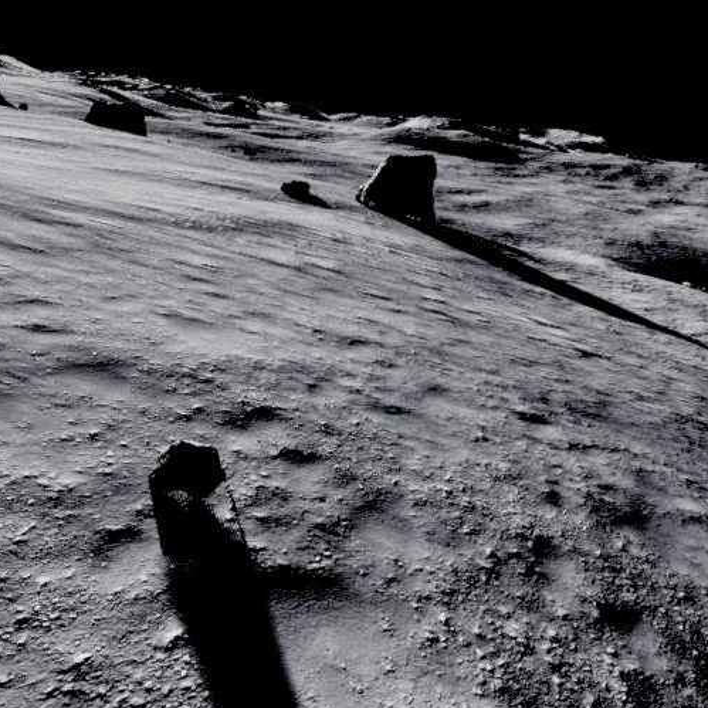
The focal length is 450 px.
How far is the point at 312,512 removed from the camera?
16.3 feet

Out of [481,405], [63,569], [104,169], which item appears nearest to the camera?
[63,569]

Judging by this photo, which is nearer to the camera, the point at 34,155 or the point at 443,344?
the point at 443,344

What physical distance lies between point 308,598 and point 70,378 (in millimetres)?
4126

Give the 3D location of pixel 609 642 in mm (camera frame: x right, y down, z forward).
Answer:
(2711, 3061, 4589)

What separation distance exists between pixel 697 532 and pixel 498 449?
340 centimetres

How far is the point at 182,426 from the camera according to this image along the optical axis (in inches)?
222

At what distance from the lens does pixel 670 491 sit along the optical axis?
26.9 feet

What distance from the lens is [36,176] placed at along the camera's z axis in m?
19.8

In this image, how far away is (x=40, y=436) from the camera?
184 inches

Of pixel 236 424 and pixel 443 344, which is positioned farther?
pixel 443 344

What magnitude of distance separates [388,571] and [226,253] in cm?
1179

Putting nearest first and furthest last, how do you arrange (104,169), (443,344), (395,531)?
1. (395,531)
2. (443,344)
3. (104,169)

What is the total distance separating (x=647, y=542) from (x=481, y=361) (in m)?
6.00

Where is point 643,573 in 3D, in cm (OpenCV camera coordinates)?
(383, 292, 578)

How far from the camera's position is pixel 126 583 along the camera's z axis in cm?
351

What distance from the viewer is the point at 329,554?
4493 millimetres

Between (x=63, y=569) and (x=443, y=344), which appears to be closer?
(x=63, y=569)

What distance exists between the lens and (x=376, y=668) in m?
3.51

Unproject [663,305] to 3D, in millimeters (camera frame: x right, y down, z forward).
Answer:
(23550, -3591, 34637)

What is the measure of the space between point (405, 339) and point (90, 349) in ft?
23.3

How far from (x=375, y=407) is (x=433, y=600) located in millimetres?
3649

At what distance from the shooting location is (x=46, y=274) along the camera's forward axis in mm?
8495
